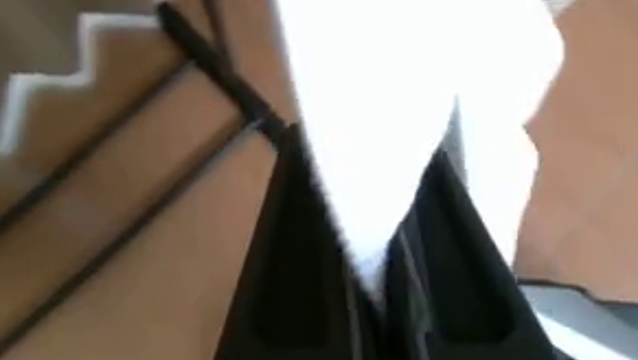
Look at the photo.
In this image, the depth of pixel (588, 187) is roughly 1.28 m.
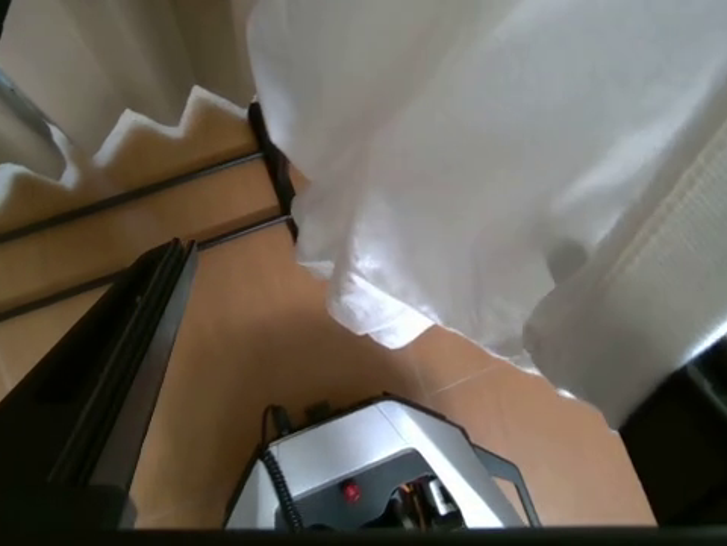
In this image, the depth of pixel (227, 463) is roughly 1.06 m.
